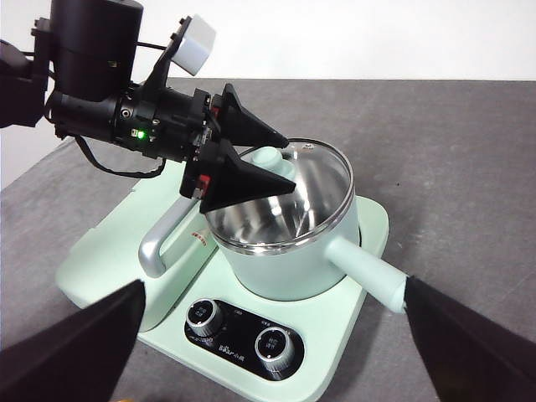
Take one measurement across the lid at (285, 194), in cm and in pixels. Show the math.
Actual span ~ 15.2 cm
Opposite edges: (208, 220), (351, 172)
Span in pixels = sqrt((351 - 208)**2 + (220 - 172)**2) = 151 px
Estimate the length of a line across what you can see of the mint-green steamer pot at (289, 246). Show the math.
Actual span ~ 14.2 cm
Opposite edges: (236, 276), (357, 215)
Span in pixels = sqrt((357 - 236)**2 + (276 - 215)**2) = 136 px
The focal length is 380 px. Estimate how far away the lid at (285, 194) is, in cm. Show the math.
Depth = focal length * actual span / span in pixels = 380 * 15.2 / 151 = 38.3 cm
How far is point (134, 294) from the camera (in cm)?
11.4
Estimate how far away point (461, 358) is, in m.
0.091
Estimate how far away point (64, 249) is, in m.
0.625
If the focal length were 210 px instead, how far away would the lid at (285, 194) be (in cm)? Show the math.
Depth = focal length * actual span / span in pixels = 210 * 15.2 / 151 = 21.1 cm
